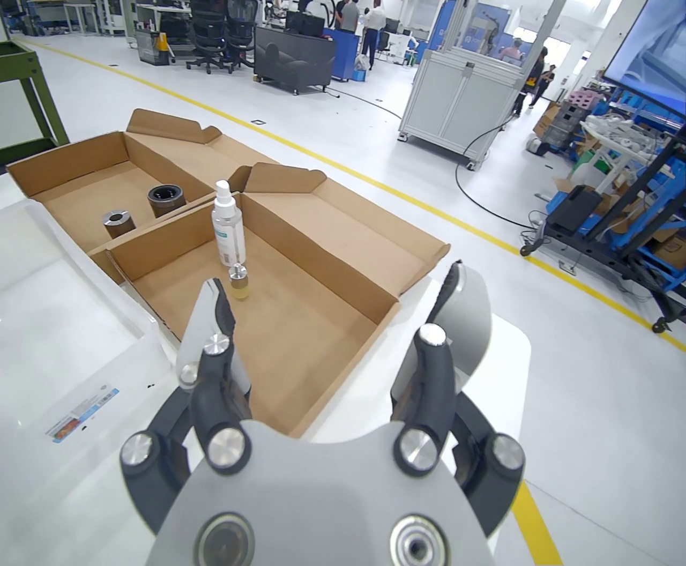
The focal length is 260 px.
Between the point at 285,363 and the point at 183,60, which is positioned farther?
the point at 183,60

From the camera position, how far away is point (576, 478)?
0.78 metres

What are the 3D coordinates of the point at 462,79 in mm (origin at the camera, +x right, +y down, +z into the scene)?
(1062, -1583, 1999)

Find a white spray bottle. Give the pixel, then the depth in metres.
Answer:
(228,230), 0.352 metres

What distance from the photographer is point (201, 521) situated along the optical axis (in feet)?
0.15

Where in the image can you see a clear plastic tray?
[49,321]

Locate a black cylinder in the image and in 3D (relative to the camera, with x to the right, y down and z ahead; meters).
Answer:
(165, 199), at (-0.254, -0.110, 0.382)

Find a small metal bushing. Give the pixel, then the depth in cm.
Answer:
[117, 222], 36.6 cm

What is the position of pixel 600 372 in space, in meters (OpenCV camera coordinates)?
(1.265, 0.475, 1.096)

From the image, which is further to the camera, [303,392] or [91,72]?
[91,72]

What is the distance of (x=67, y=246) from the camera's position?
28.0 cm

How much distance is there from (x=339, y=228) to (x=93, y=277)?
1.150 ft

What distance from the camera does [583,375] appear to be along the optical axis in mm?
1072

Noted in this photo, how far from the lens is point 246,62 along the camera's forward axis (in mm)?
3650

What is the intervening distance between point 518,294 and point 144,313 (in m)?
1.65

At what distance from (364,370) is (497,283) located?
1.38 m

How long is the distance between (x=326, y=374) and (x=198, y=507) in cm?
28.5

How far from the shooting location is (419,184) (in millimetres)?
2058

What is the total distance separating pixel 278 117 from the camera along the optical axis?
2557mm

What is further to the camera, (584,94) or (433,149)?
(584,94)

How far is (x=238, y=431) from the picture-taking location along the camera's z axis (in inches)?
2.34
